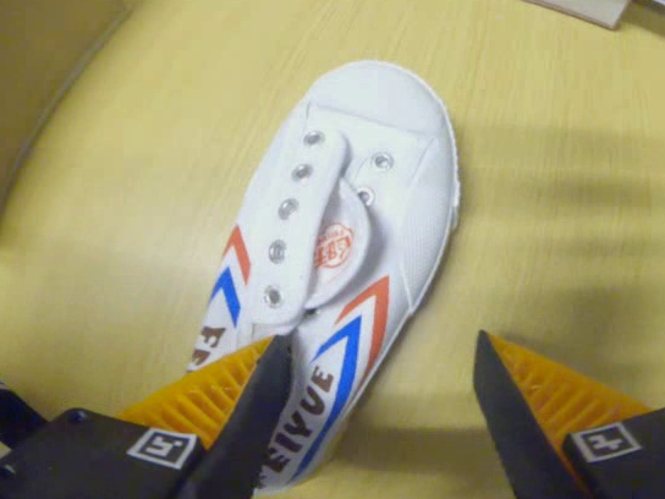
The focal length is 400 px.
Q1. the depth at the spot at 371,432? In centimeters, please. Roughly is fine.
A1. 19 centimeters.

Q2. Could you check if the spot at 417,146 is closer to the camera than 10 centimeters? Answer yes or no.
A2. No.

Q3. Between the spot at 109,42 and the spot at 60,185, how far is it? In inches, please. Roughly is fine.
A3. 6 inches.

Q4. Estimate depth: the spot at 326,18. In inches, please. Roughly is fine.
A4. 9 inches.

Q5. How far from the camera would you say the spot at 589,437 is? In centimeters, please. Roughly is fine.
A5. 7 centimeters.

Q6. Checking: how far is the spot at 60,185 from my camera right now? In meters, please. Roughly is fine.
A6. 0.25 meters.

